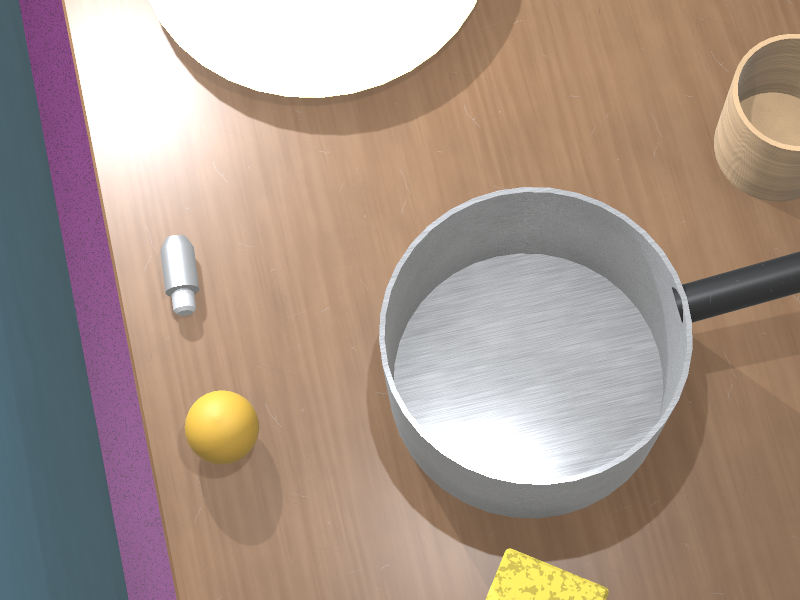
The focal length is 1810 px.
I'm checking: the surface at <14, 143> further than 0.9 metres from the camera? Answer: Yes.
What is the distance between the camera and the pot near <544, 346>, in metres? No need to be exact. Answer: Around 1.08 metres.
Camera-to-plug near <180, 273> range, in metres? No need to be exact. Answer: Around 1.08 metres.
Depth of the ball near <221, 427> from the viewer, in metres? No need to be exact. Answer: Around 1.02 metres.
